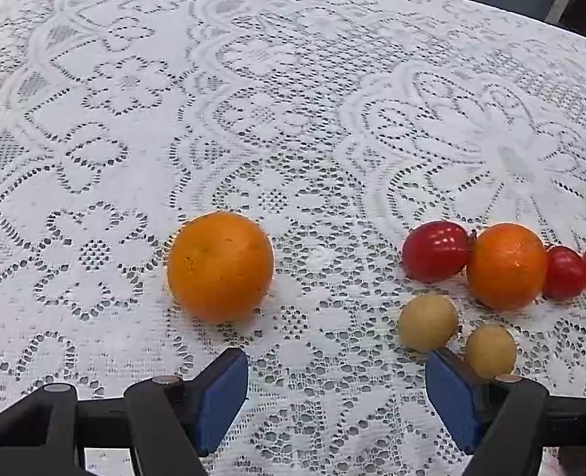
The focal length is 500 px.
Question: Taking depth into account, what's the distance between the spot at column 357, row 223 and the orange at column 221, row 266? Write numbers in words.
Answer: Ten centimetres

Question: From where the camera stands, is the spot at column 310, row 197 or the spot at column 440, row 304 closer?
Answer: The spot at column 440, row 304

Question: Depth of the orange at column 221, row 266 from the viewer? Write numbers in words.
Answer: Nineteen centimetres

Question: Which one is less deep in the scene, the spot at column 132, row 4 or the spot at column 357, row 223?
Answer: The spot at column 357, row 223

